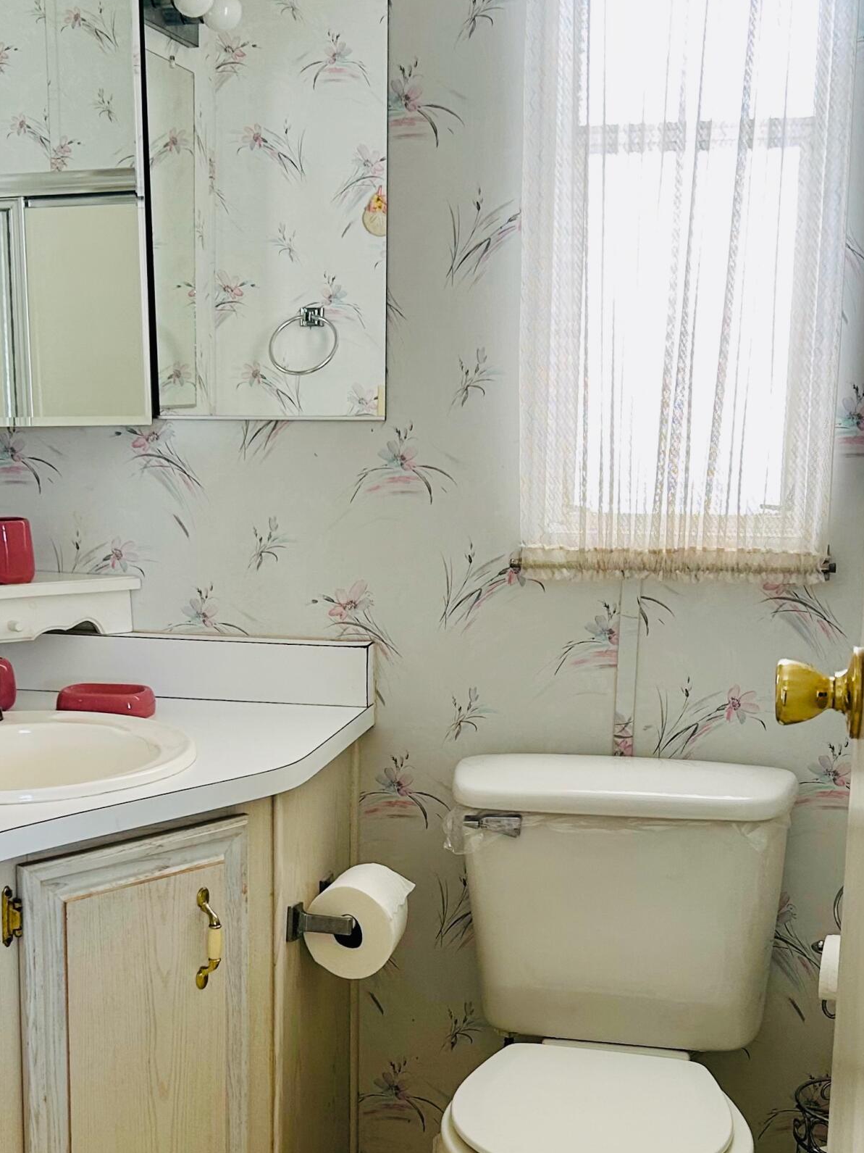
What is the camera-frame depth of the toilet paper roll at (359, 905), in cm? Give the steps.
Edge pixels: (386, 867), (327, 970)
Physical span across the view ≈ 15.4 cm
Apparent span = √((386 - 327)² + (970 - 867)²) = 119 px
Focal length ≈ 1630 px
Distance = focal length × physical span / apparent span = 1630 × 15.4 / 119 = 210.9 cm
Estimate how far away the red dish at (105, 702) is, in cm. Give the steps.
Edge pixels: (58, 693), (155, 702)
Physical span across the view ≈ 14.3 cm
Apparent span = √((155 - 58)² + (702 - 693)²) = 97 px
Distance = focal length × physical span / apparent span = 1630 × 14.3 / 97 = 240.3 cm
